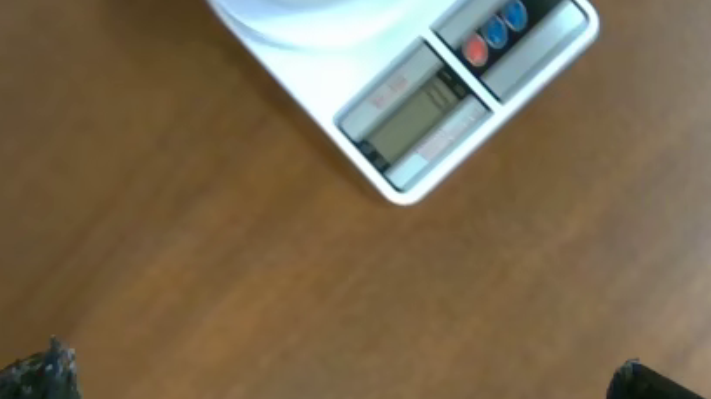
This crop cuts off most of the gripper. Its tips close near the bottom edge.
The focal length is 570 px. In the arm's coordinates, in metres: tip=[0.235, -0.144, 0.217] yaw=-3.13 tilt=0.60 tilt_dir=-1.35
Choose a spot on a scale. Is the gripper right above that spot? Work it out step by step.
Scale: pixel (436, 51)
Where the gripper would land: (405, 300)
Gap right in the picture ≈ 0.020 m
Gap up in the picture ≈ 0.136 m
Picture right, in the arm's axes = (cos(yaw), sin(yaw)) = (cos(-3.13), sin(-3.13)) = (-1.000, -0.012)
Picture up, in the arm's axes = (-sin(yaw), cos(yaw)) = (0.012, -1.000)
Move = gap right · picture right + gap up · picture up = 0.020 · (-1.000, -0.012) + 0.136 · (0.012, -1.000) = (-0.018, -0.136) m
Target = tip + move = (0.235, -0.144) + (-0.018, -0.136) = (0.217, -0.280) m
Length of the move = √((-0.018)² + (-0.136)²) = 0.137 m
Lined up (within 0.02 m)? 0.137 ≥ 0.02, so no
